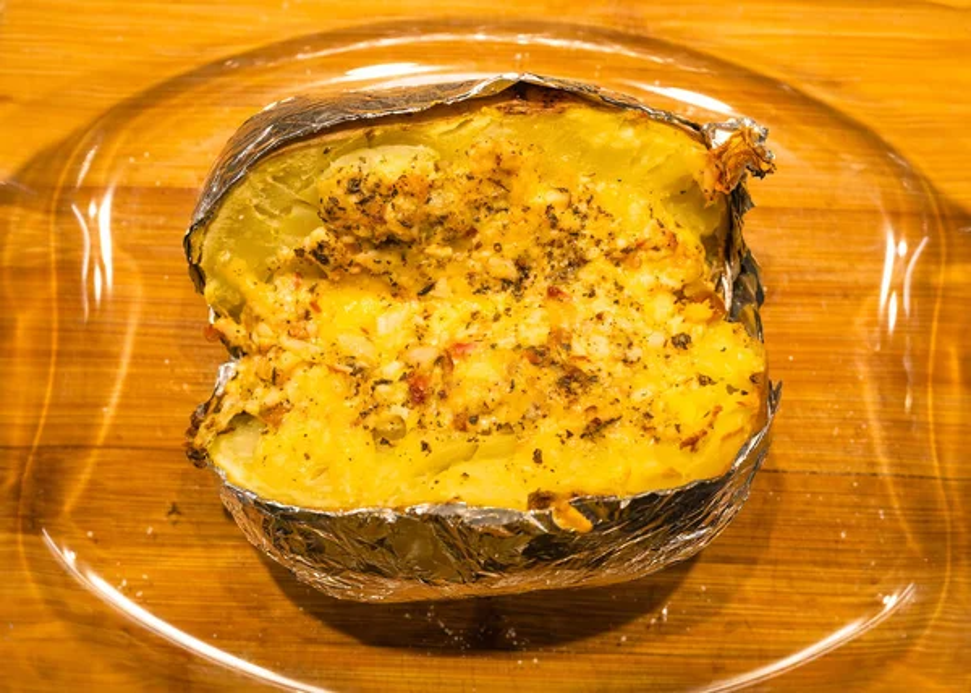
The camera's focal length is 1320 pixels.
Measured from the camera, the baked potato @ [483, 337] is 272 mm away.
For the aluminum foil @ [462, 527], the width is 105 mm.
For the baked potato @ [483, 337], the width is 104 mm.
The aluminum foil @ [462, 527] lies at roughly 261 mm from the camera.
